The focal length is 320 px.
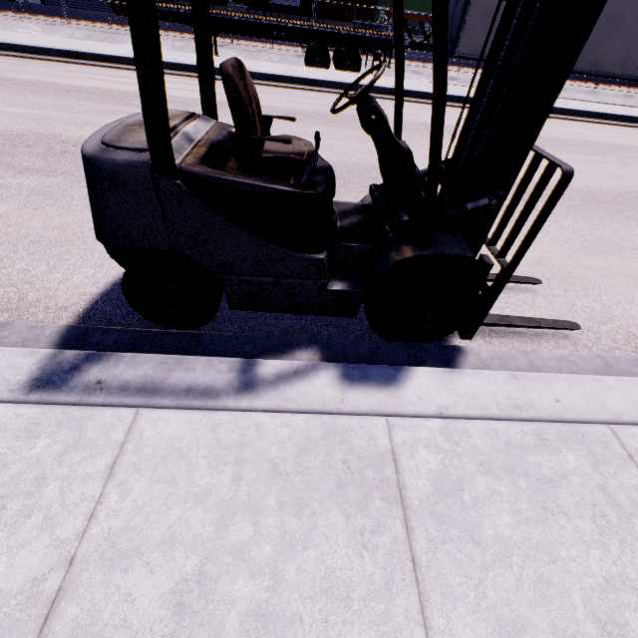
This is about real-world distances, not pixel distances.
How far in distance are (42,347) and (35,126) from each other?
542 cm

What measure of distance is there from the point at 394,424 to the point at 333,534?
0.59 m

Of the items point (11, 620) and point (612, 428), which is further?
point (612, 428)

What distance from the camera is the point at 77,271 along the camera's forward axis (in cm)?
269

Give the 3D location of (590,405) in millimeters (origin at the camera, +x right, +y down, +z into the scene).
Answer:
(1557, 494, 1828)

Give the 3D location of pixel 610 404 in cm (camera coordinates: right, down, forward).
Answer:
(169, 49, 185)

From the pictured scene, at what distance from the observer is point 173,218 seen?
5.73ft

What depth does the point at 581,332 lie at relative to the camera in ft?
9.00

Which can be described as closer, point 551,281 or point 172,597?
point 172,597

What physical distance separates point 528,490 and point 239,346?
1.77 meters

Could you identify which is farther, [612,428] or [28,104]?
[28,104]

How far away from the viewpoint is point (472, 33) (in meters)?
12.6

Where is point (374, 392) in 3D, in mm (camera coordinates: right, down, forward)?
(304, 402, 1751)

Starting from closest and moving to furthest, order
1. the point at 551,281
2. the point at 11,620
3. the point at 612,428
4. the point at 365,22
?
the point at 11,620 → the point at 612,428 → the point at 551,281 → the point at 365,22

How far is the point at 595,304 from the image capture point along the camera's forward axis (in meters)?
3.07

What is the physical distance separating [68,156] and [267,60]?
51.3ft

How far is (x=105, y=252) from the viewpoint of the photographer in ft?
9.56

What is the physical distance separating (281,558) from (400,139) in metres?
2.63

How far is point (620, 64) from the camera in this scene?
13141mm

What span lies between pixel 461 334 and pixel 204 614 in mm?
2137

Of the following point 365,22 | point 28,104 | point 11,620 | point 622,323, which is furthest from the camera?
point 365,22

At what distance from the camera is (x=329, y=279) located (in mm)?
2135

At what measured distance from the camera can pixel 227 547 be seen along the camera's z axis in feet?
3.97
